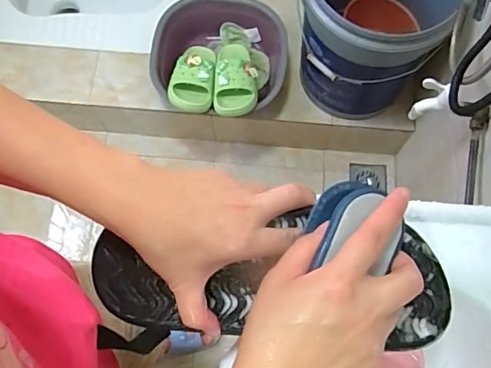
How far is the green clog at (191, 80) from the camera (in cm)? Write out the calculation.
Endpoints: (192, 46), (192, 113)
True size: about 15.2 cm
Size in pixels = 113 - 46 = 67 px
Focal length: about 480 px
Distance = focal length * true size / size in pixels = 480 * 15.2 / 67 = 108.9 cm
